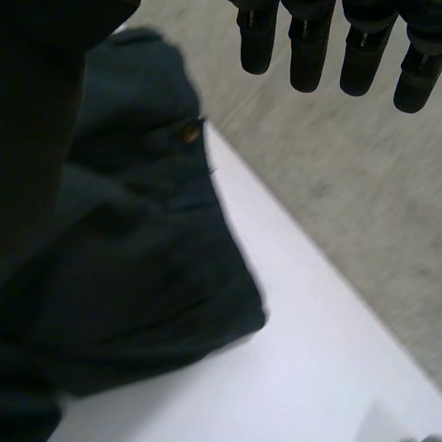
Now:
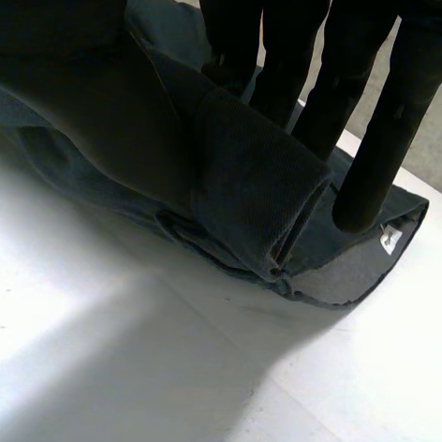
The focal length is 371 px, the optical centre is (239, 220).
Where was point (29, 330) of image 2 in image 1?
out of view
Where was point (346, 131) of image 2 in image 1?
[258, 182]
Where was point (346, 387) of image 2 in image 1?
out of view
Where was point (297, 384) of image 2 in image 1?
out of view
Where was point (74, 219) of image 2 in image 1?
out of view
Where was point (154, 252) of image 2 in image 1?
out of view
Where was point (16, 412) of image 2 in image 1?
out of view
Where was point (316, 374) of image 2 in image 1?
out of view
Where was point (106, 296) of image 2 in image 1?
out of view
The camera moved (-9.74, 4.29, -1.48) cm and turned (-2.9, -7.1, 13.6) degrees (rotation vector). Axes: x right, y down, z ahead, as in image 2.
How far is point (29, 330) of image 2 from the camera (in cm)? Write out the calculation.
Match in image 1: out of view, so can't triangulate
Depth ≈ 16.0 cm
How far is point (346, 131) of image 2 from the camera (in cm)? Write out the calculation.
Match in image 1: (258, 182)
Lens distortion: small
With the camera's turn undone = (258, 182) rotated by (2.9, 7.1, -13.6) degrees = (293, 153)
Parallax in x = 293 - 346 = -53 px
Pixels from centre = 293 - 239 = 54 px
Depth = (focal length · move right - pixels from centre · move ahead) / parallax = (371 · (-9.74) - 54 · (-1.48)) / (-53) = (-3613.54 - (-79.92)) / (-53) = -3533.62 / (-53) = 66.7 cm
